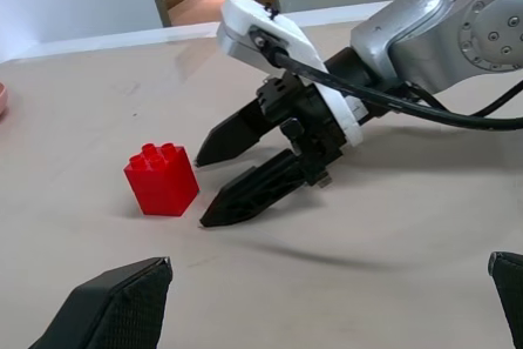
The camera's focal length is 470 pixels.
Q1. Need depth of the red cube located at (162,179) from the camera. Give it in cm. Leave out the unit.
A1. 30.3

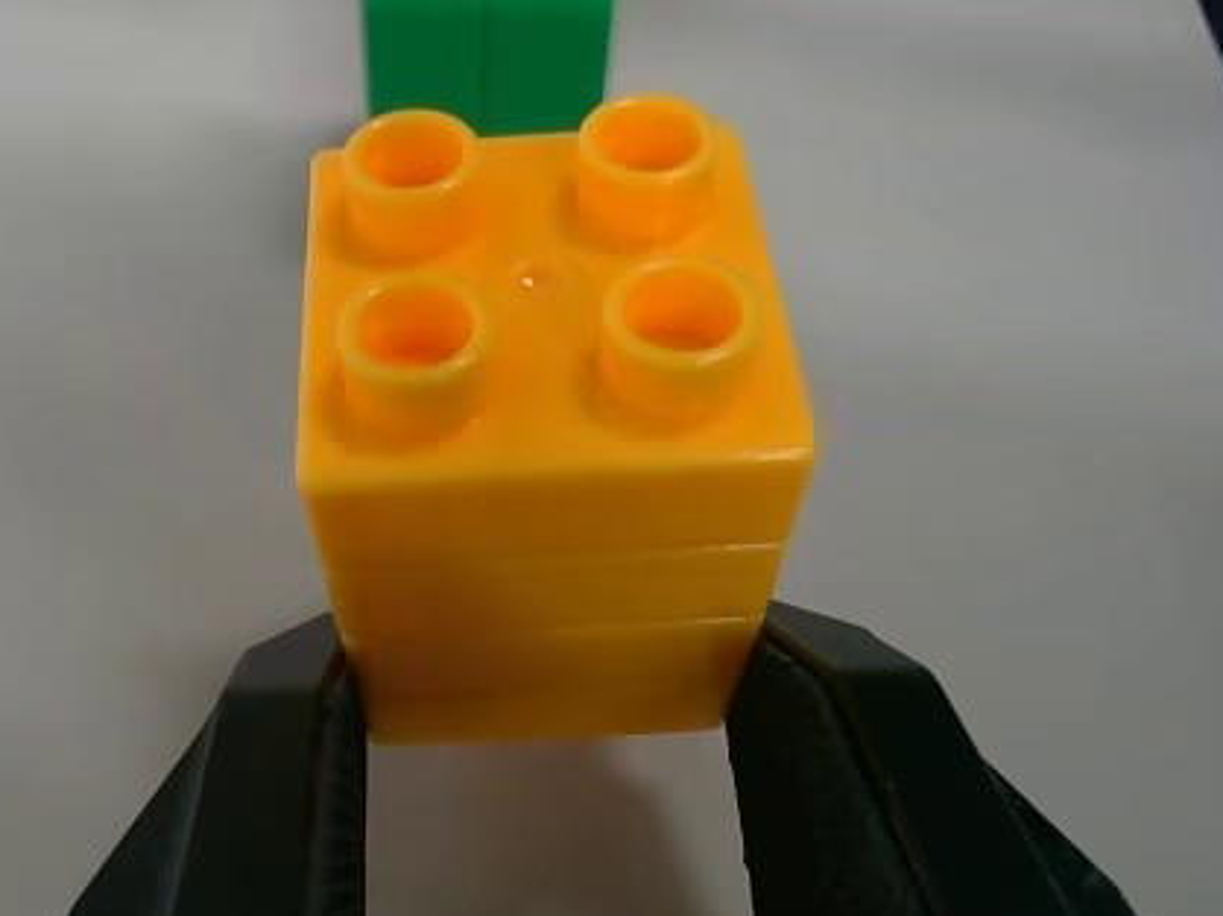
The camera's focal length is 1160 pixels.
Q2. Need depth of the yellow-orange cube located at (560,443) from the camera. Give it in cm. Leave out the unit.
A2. 7.6

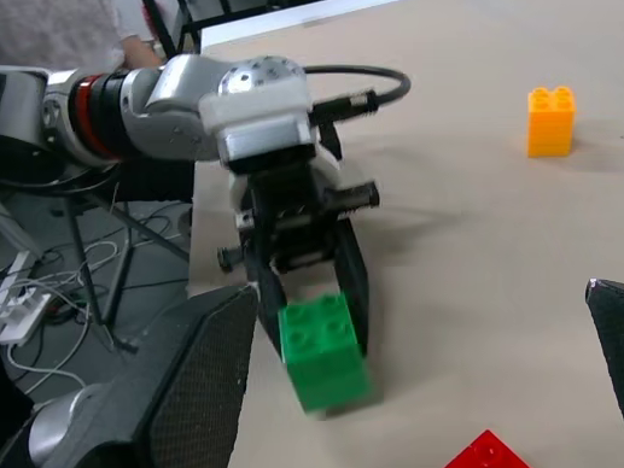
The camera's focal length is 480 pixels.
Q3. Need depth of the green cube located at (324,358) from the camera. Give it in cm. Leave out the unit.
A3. 19.7

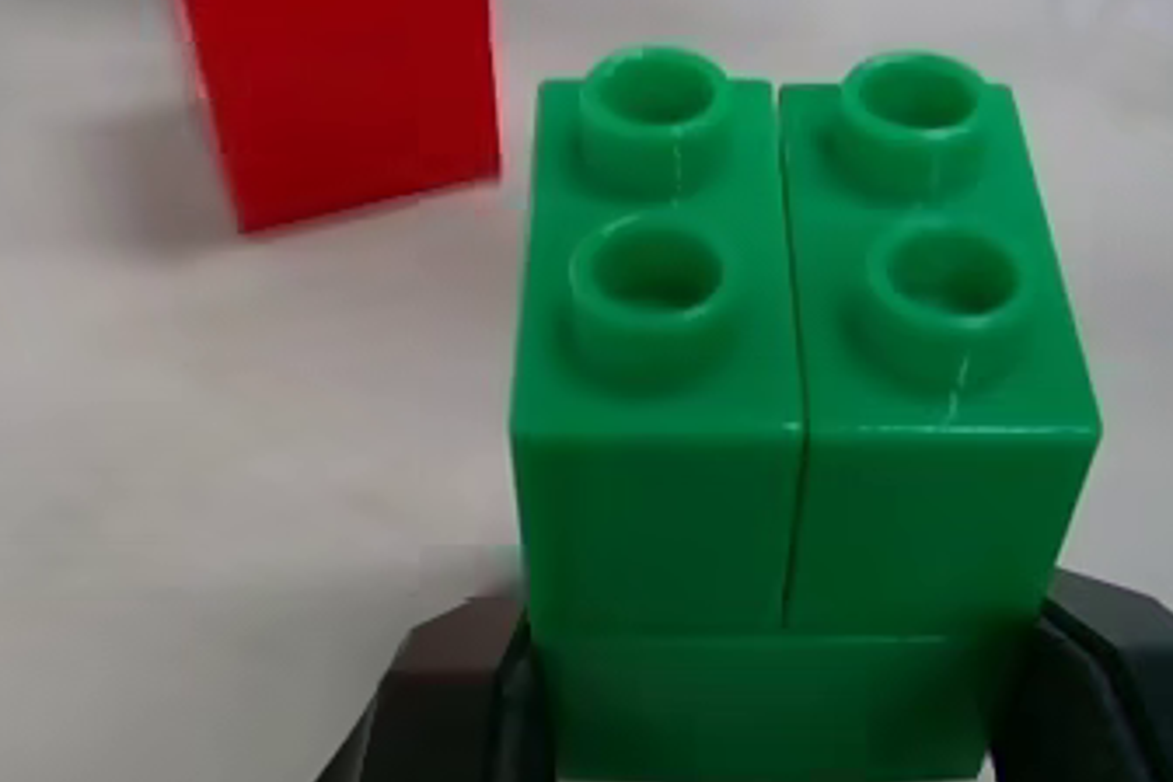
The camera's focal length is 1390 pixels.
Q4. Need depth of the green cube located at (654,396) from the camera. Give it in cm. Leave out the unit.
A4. 7.9

